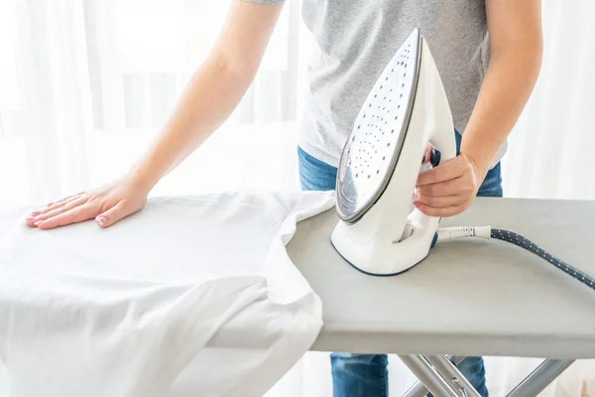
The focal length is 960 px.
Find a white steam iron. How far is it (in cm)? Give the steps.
Location: (393, 166)
Edge pixels: (369, 273), (418, 31)
Size in the image = sqrt((418 - 369)**2 + (273 - 31)**2) = 247 px
Real size ~ 28.0 cm
Depth = focal length * real size / size in the image = 960 * 28.0 / 247 = 108.8 cm
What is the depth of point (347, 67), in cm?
140.8
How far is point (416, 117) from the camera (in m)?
1.037
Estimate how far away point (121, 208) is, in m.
1.236
